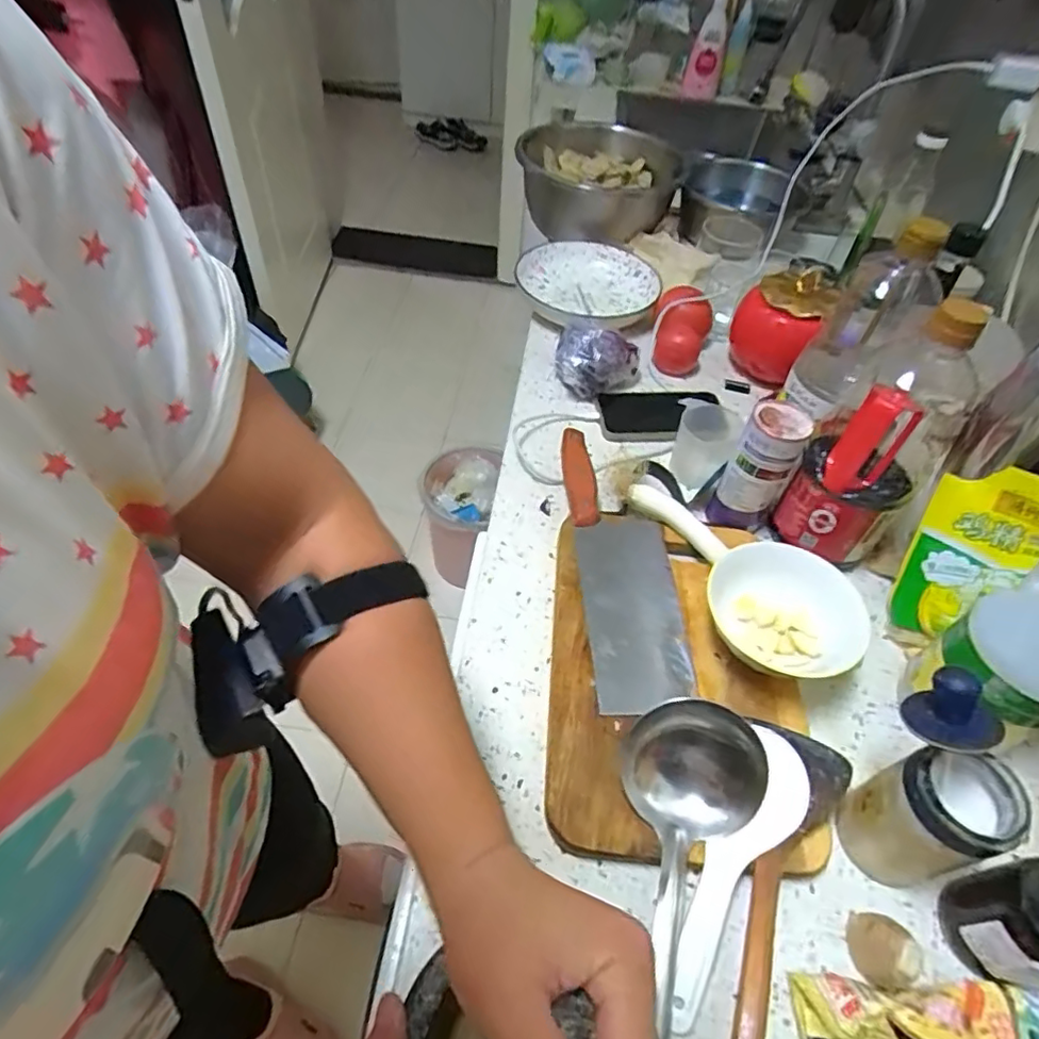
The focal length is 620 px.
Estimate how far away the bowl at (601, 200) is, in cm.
96.1
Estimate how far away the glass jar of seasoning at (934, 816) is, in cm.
40.7
